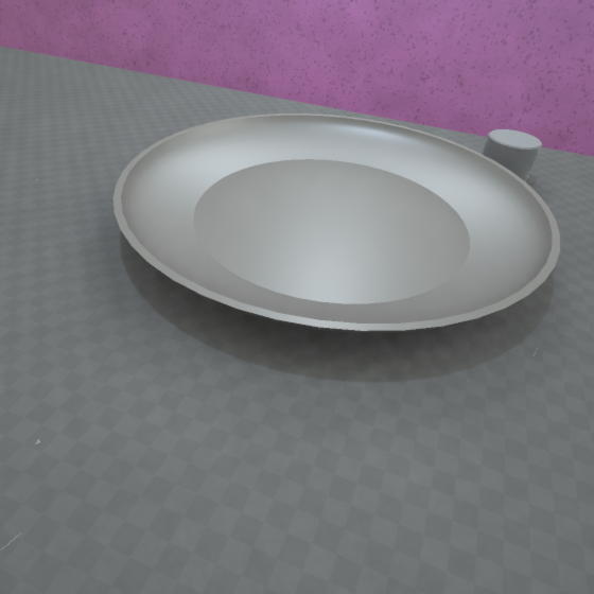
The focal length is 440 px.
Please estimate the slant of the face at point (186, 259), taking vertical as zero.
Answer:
64°.
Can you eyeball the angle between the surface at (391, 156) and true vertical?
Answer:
65°.
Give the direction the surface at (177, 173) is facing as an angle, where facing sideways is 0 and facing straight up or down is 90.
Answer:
63°.
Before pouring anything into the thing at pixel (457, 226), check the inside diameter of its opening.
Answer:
26.0 centimetres.
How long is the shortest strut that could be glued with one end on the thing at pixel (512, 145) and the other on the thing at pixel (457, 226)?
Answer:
2.1 centimetres.
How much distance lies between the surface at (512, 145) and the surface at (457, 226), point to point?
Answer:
10.1 centimetres.
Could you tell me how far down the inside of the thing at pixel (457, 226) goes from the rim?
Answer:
2.3 centimetres.
